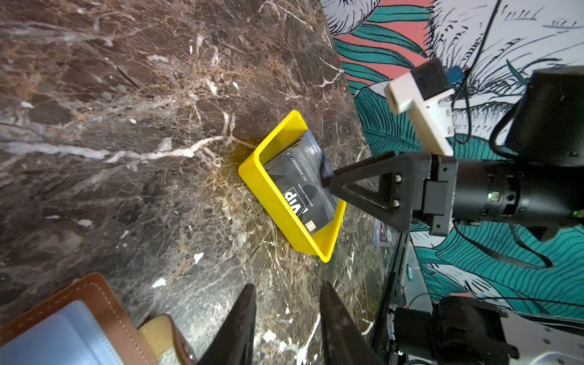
How much left-right adjustment before the fingers are lined up with the yellow tray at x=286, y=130? Measure in centimetres.
right 0.4

Going 7 centimeters along the direction the fingers point: short of the yellow tray still?
Yes.

In the gripper's own frame, what's the up/down move from the current aim to the yellow tray? Measure in centimetres.
up 3.1

